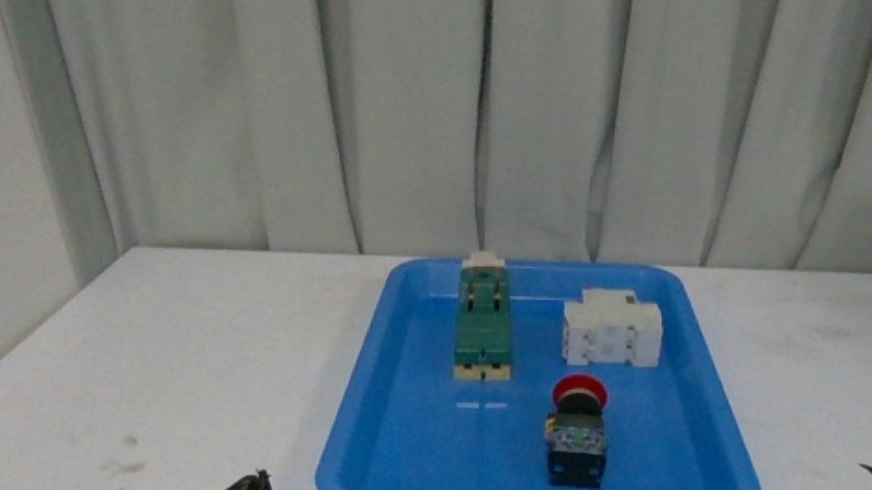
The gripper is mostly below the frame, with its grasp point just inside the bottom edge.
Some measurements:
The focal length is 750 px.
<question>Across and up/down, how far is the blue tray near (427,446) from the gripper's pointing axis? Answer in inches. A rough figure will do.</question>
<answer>2 in to the left and 10 in down</answer>
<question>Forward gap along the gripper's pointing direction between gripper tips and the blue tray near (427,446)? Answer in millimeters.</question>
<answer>roughly 319 mm</answer>
